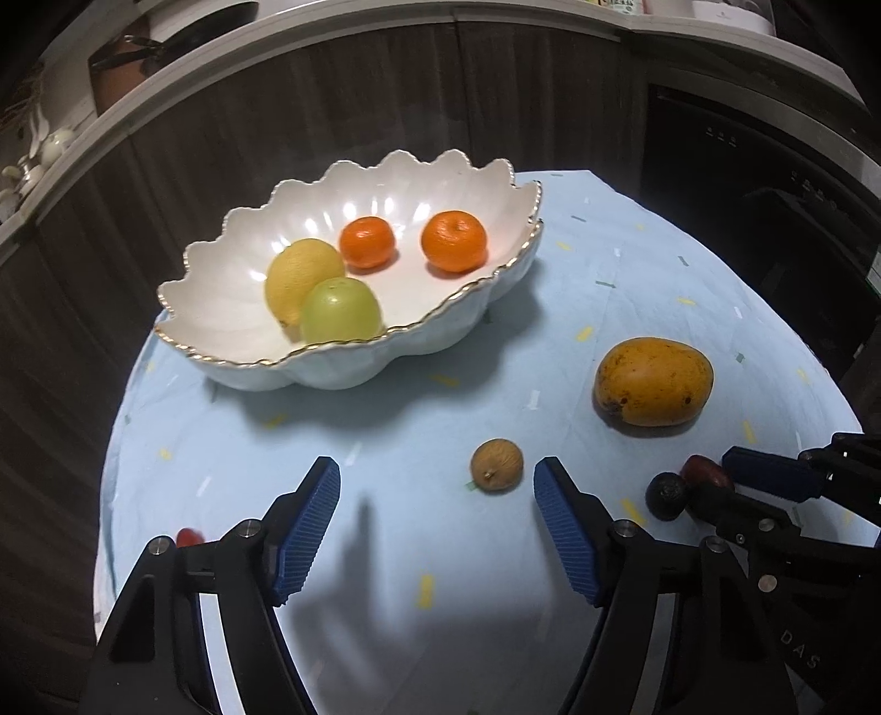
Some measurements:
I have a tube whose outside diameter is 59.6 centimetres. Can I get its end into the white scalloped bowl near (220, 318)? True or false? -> False
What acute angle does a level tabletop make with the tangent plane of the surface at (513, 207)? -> ~61 degrees
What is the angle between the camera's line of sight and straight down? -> ~43 degrees
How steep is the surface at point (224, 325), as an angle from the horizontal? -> ~46 degrees
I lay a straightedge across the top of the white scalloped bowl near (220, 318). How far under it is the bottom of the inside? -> ~6.1 centimetres
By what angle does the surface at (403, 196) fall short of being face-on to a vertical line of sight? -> ~48 degrees
